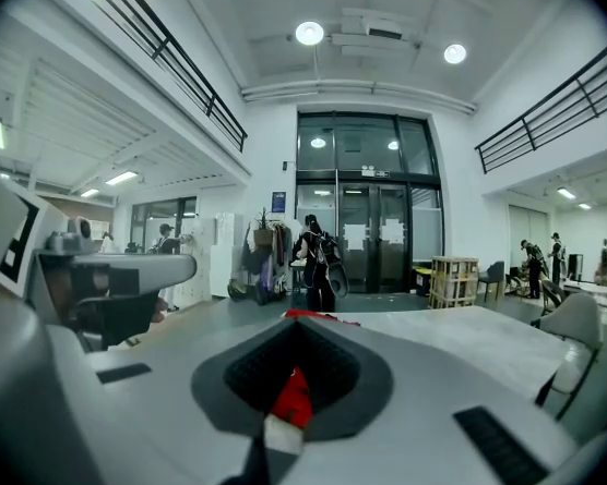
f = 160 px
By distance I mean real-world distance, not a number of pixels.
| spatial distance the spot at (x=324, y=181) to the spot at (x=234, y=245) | 2.32m. |
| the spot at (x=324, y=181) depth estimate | 3.48m. |
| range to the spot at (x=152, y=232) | 3.11m. |
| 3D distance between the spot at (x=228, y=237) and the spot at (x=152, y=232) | 2.24m. |
